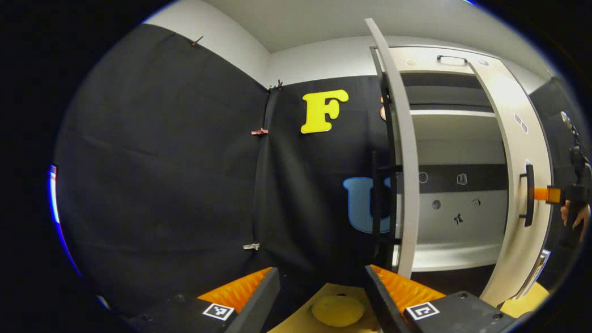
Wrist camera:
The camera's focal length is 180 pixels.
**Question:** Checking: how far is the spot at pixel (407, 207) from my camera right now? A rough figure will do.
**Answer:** about 15cm

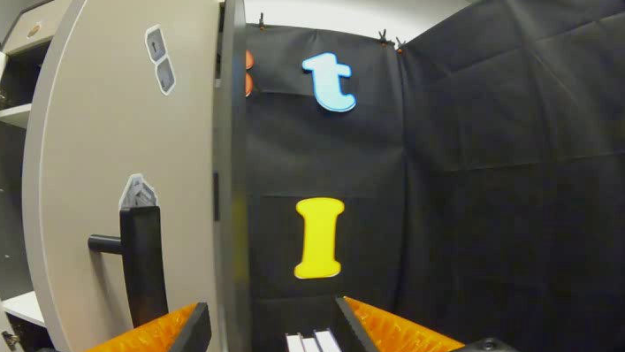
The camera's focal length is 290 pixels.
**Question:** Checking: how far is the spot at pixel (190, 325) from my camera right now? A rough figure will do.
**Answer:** about 11cm

